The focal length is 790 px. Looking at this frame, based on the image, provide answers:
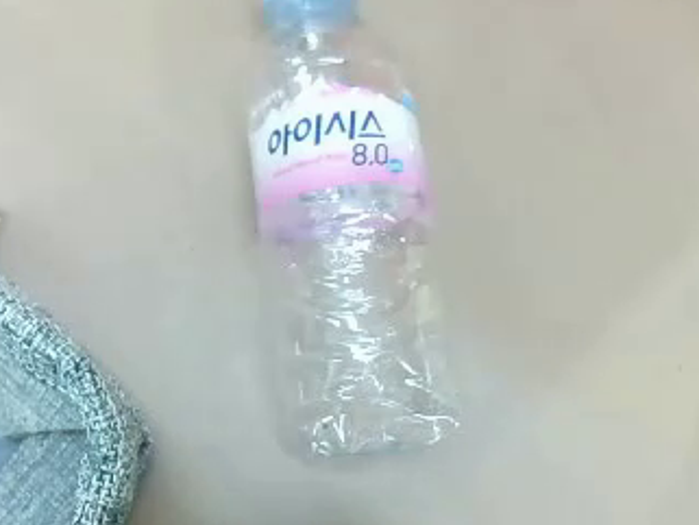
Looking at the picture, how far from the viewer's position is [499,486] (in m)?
0.267

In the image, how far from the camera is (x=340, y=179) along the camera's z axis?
22.7 cm

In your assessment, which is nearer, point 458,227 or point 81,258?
point 81,258

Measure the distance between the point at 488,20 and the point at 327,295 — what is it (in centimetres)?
15.5

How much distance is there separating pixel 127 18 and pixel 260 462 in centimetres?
16.9

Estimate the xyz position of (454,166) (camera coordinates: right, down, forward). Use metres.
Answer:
(0.039, -0.036, 0.295)

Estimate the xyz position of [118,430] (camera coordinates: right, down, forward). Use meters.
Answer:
(-0.046, 0.033, 0.149)

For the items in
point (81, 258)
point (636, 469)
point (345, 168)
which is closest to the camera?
point (345, 168)

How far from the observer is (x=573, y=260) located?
0.976 feet

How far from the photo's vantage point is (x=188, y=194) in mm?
267

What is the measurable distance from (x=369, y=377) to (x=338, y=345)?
0.013 m

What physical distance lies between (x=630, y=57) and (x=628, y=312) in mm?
117

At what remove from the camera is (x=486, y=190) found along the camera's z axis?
29.5 centimetres

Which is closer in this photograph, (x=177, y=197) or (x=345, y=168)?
(x=345, y=168)

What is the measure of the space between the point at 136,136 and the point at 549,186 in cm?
15.7

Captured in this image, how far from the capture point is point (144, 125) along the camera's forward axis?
27.0 cm

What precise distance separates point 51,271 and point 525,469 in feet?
0.586

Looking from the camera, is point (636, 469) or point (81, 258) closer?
point (81, 258)

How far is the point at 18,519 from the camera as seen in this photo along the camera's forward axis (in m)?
0.205

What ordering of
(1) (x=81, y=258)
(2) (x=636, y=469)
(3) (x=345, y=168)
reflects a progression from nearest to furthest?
(3) (x=345, y=168) → (1) (x=81, y=258) → (2) (x=636, y=469)

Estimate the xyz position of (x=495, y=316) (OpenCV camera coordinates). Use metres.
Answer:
(0.053, 0.019, 0.283)

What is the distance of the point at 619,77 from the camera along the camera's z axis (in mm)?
327

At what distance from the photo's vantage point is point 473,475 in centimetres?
26.6
